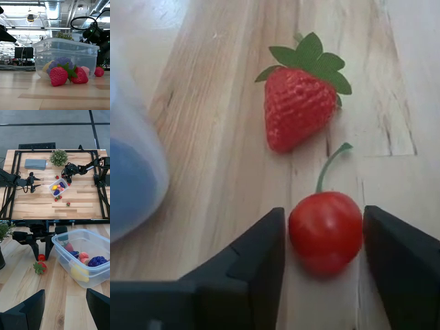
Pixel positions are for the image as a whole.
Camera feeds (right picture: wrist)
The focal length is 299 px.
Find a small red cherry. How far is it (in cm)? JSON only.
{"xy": [325, 232], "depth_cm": 9.3}
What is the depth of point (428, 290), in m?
0.063
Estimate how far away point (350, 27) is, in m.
0.174
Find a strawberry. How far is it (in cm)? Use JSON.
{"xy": [300, 96], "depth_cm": 11.6}
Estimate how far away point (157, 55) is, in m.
0.181
